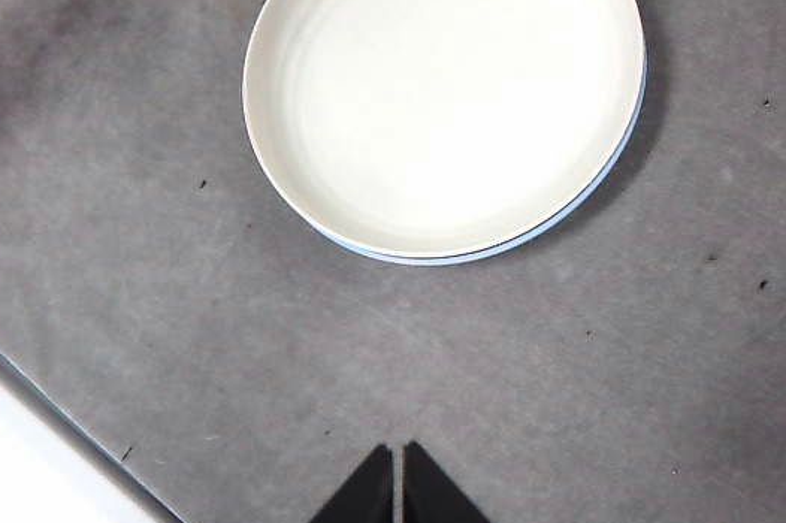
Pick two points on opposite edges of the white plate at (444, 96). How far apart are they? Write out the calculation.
Actual size ≈ 20.2 cm
Opposite edges: (244, 105), (638, 105)
Size in the image = 638 - 244 = 394 px
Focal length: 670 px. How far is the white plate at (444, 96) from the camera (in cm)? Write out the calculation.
Distance from the camera = focal length * actual size / size in the image = 670 * 20.2 / 394 = 34.4 cm
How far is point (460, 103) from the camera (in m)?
0.360
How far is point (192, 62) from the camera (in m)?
0.422
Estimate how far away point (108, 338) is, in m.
0.386
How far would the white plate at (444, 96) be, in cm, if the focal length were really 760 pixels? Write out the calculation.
Distance from the camera = focal length * actual size / size in the image = 760 * 20.2 / 394 = 39.0 cm
